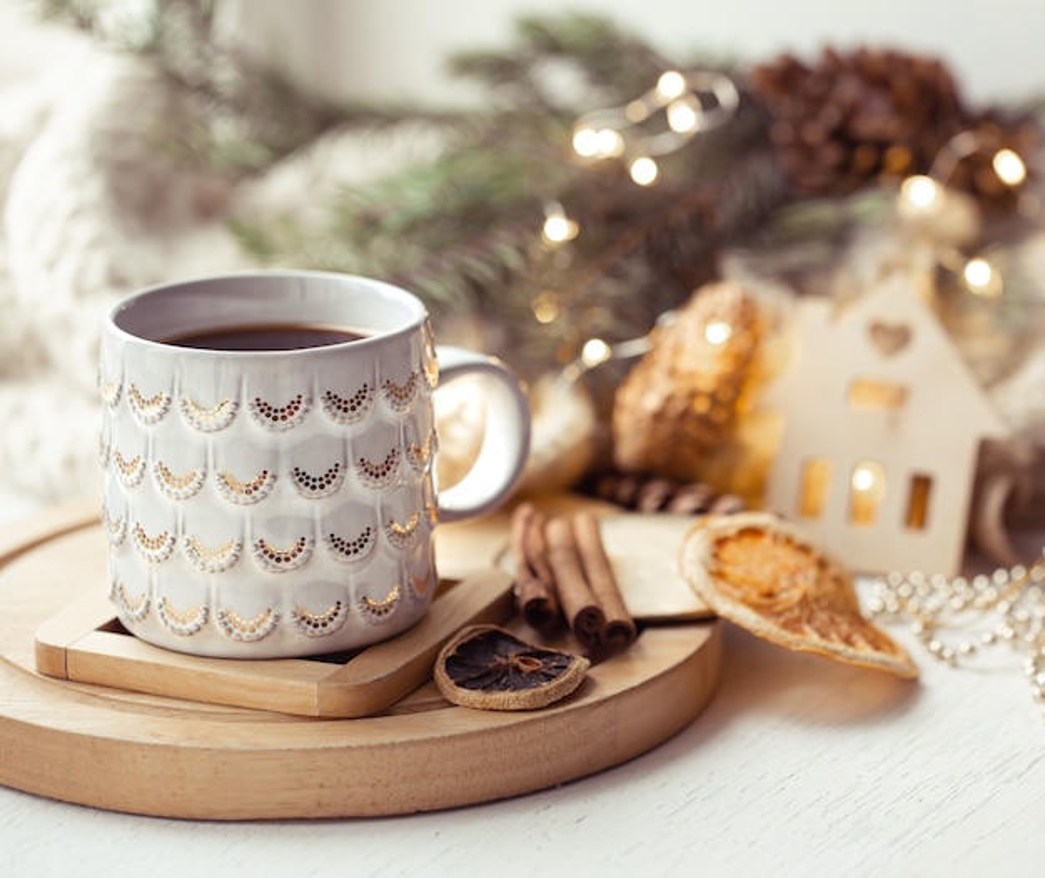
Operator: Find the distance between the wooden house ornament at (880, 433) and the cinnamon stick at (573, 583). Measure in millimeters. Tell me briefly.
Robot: It comes to 138mm.
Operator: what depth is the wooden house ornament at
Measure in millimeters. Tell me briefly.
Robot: Around 695mm.
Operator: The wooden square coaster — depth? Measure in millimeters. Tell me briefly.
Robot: The camera is 549mm from the wooden square coaster.
